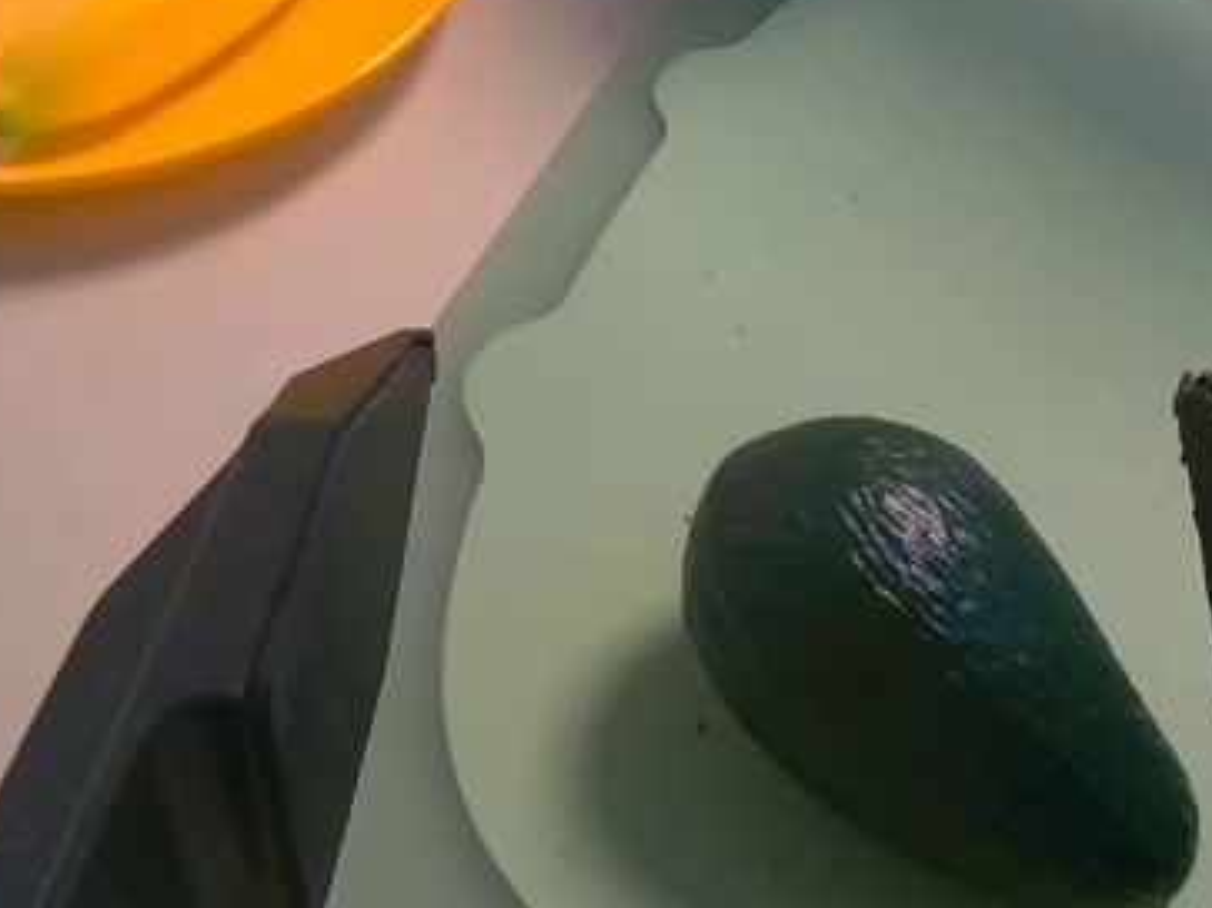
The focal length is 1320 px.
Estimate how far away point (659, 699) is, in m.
0.21
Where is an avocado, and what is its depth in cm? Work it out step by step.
Position in the image: (886, 622)
Endpoints: (763, 439), (1074, 906)
Size in the image = sqrt((1074 - 763)^2 + (906 - 439)^2) = 561 px
True size ≈ 7.5 cm
Depth = focal length * true size / size in the image = 1320 * 7.5 / 561 = 17.6 cm
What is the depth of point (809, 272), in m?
0.28
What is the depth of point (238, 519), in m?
0.09
